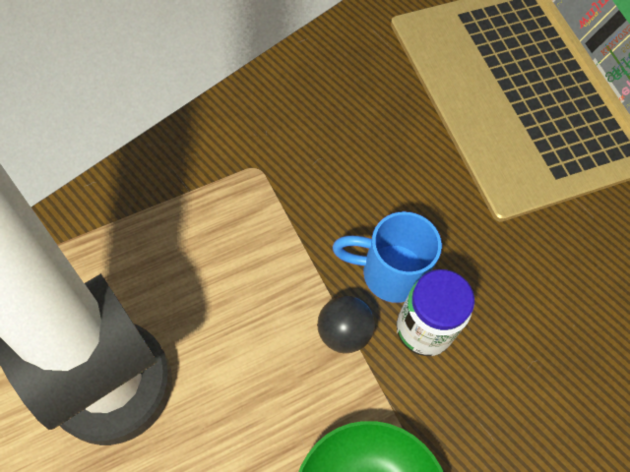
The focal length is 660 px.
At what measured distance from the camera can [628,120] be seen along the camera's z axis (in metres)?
0.793

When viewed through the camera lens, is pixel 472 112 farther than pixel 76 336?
Yes

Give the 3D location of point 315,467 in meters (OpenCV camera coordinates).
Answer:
(0.000, 0.211, 0.602)

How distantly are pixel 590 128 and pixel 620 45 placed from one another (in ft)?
0.352

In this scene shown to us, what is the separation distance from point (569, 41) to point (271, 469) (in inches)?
25.16

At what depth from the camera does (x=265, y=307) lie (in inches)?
27.04

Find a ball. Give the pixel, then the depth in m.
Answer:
(346, 324), 0.624 m

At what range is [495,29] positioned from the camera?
33.55 inches

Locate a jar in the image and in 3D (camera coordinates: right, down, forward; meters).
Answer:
[435, 312], at (0.108, 0.068, 0.591)

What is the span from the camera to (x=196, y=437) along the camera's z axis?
62.8 cm

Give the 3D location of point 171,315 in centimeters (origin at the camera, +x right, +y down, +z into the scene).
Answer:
(-14.7, 8.1, 67.9)

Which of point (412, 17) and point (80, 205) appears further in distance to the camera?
point (412, 17)

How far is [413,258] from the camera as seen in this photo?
715 mm

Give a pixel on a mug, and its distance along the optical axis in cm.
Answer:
(399, 250), 71.9 cm

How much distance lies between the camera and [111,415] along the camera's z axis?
59.9 cm

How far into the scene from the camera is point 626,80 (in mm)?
791

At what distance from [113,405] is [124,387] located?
2.7 centimetres

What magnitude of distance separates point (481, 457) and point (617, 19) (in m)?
0.541

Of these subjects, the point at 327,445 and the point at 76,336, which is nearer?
the point at 76,336

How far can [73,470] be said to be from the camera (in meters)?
0.610

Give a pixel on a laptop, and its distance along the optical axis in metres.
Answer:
[529,93], 0.808 metres
